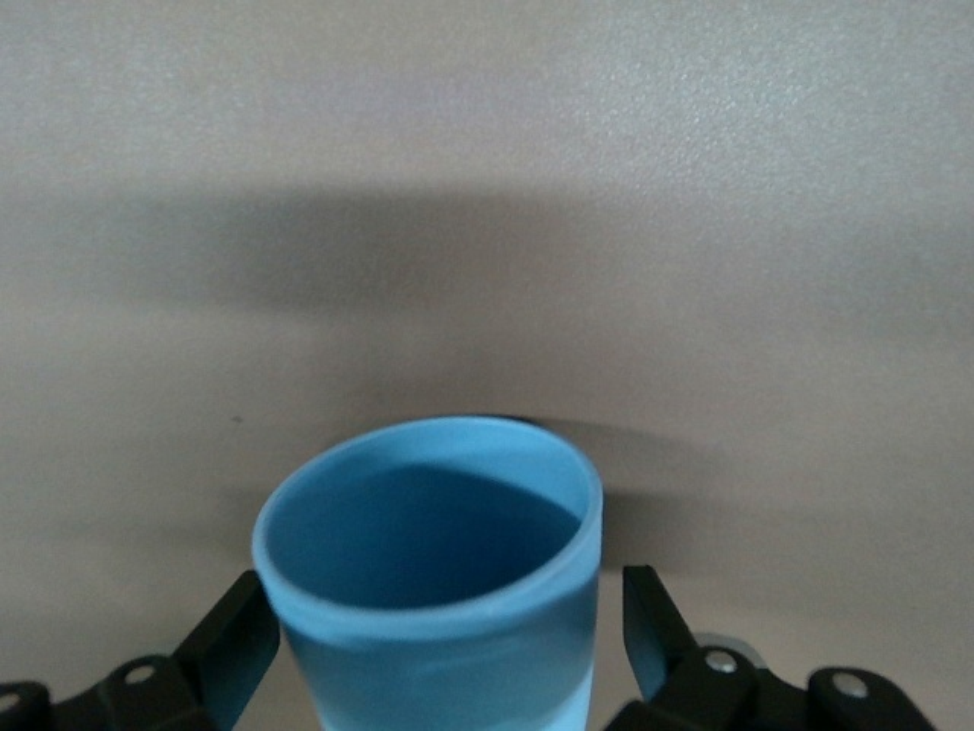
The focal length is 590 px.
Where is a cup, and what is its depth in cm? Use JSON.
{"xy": [436, 587], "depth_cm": 17.8}
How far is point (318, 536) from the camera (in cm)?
15.5
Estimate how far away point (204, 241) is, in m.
0.157
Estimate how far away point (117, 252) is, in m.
0.161
